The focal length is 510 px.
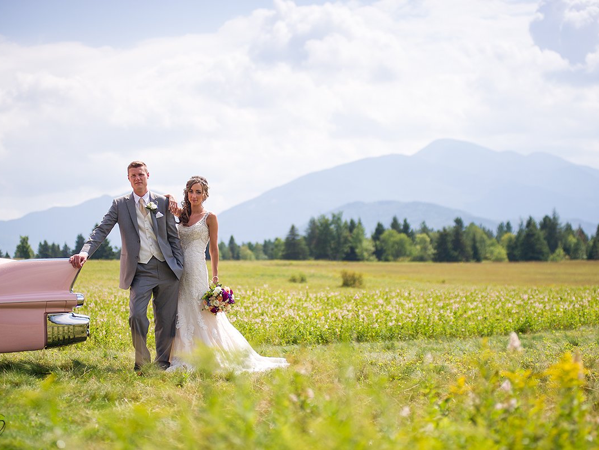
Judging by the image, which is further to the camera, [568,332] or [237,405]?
[568,332]

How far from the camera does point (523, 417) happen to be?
3.54 m

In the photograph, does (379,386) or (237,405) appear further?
(379,386)

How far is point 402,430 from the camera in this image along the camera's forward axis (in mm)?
3519

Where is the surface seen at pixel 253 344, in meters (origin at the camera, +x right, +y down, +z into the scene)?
(-0.60, 1.55, 6.66)

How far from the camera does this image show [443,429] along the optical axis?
11.1ft

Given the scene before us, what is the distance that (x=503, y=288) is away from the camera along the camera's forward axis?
2117 centimetres

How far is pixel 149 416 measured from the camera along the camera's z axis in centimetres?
403

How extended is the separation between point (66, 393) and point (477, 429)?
12.7 feet

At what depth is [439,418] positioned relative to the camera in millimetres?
3813

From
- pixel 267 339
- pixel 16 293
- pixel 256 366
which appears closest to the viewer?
pixel 16 293

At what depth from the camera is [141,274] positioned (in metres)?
6.52

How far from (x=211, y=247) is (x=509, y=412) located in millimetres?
4576

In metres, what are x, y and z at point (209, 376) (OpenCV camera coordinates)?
(-1.03, 1.73, 5.85)

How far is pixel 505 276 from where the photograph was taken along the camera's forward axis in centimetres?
4411

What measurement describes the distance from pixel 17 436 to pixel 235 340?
344 cm

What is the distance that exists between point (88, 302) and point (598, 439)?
11797 mm

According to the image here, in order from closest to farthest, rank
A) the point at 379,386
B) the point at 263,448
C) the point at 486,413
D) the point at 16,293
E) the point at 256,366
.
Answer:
the point at 263,448 < the point at 486,413 < the point at 379,386 < the point at 16,293 < the point at 256,366

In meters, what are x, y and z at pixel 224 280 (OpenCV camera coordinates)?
(-4.01, 2.96, 27.34)

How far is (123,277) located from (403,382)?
3.60 metres

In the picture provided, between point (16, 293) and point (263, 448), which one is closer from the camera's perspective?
point (263, 448)

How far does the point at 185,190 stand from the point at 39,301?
245 cm

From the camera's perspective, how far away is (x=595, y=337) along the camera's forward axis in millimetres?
9833
